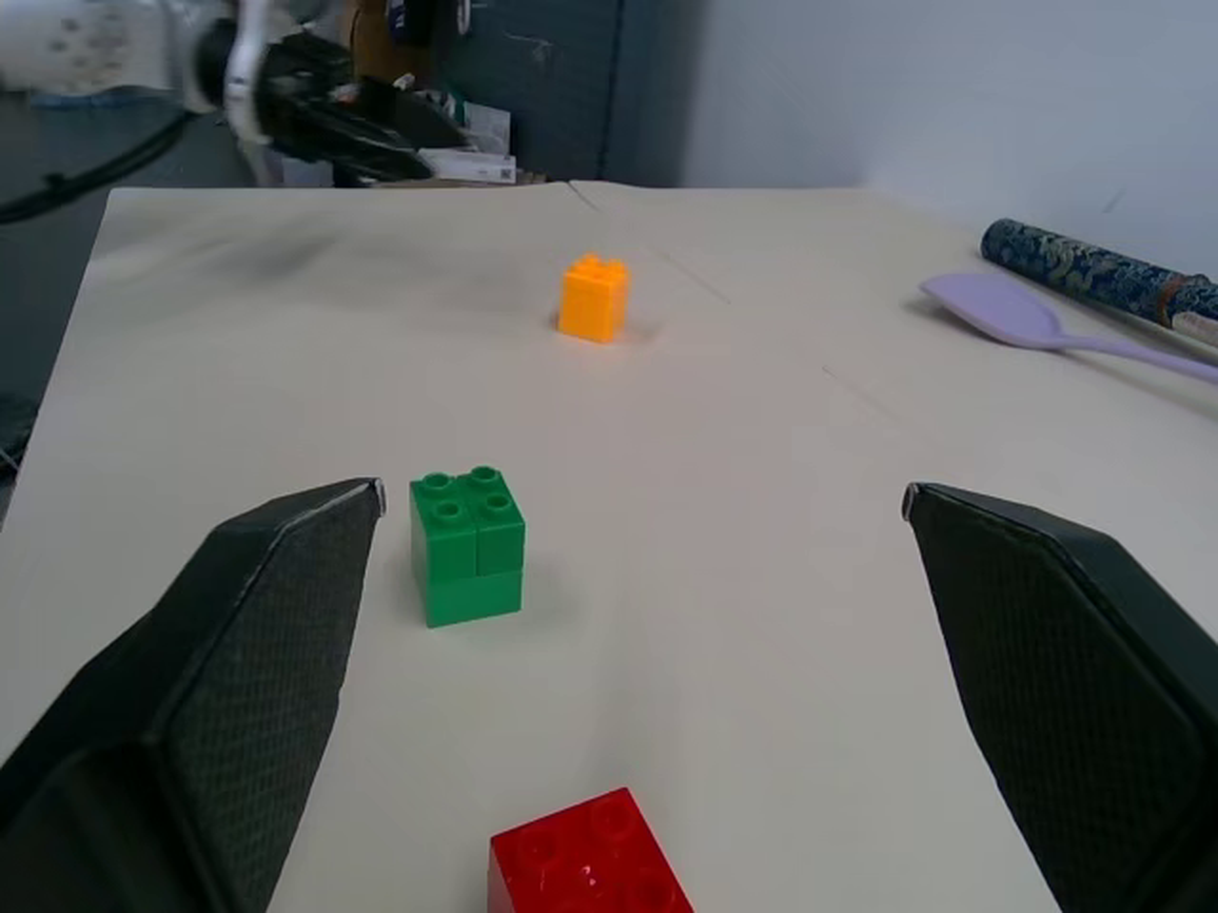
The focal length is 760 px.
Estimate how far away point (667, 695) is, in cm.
22.1
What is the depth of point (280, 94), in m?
0.36
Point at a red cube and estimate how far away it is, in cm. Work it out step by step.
Location: (587, 858)
Endpoints: (490, 850), (661, 850)
Size in the image = 661 - 490 = 171 px
Actual size ~ 3.3 cm
Depth = focal length * actual size / size in the image = 760 * 3.3 / 171 = 14.7 cm
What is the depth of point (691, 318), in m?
0.48
